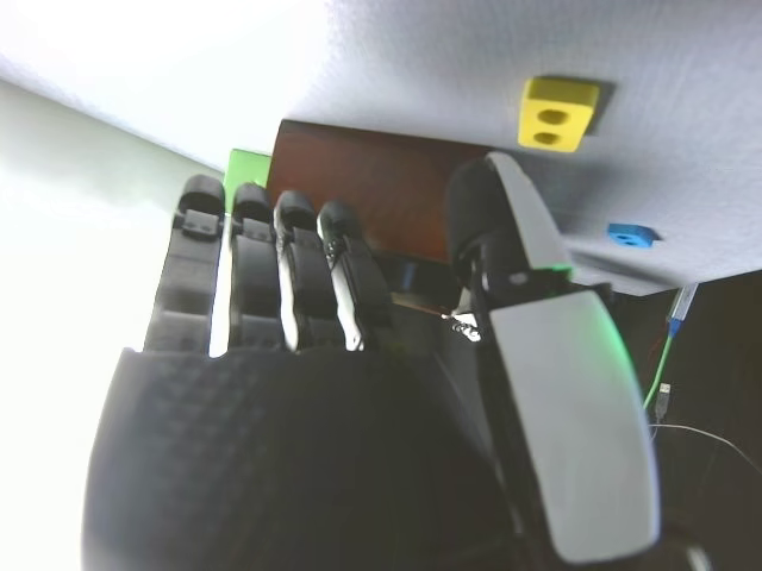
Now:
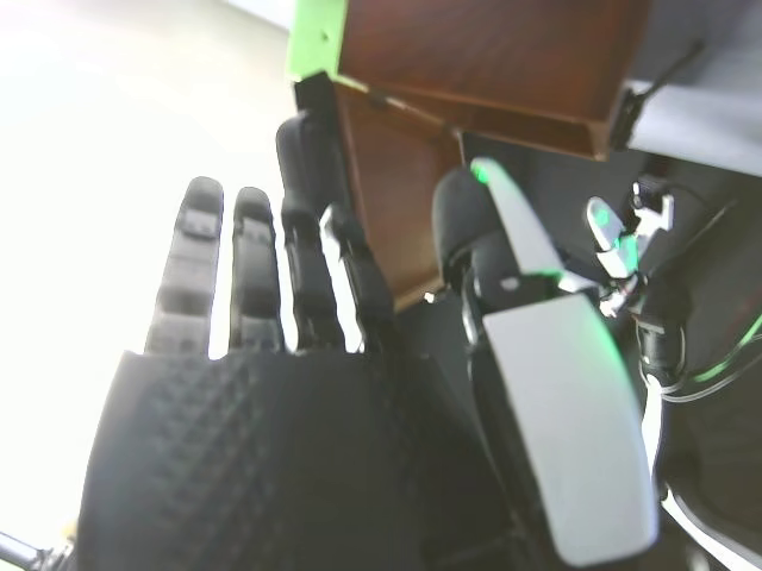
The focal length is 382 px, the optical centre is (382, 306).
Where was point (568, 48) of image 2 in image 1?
[424, 216]
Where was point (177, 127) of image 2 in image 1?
[108, 249]
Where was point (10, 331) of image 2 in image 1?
out of view
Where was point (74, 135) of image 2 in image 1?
[1, 252]
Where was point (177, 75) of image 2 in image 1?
[115, 205]
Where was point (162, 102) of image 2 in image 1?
[96, 227]
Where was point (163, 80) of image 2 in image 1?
[100, 208]
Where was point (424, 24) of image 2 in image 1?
[322, 193]
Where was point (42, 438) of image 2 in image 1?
out of view
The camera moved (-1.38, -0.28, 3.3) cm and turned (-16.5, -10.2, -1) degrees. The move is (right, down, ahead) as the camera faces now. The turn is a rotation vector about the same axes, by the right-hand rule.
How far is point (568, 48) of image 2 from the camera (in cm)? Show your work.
Same point in image 1: (424, 216)
Lens distortion: too large to triangulate
Depth by eye ≈ 13.9 cm
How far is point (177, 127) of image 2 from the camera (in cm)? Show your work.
Same point in image 1: (108, 249)
Lens distortion: too large to triangulate
Depth by eye ≈ 35.3 cm
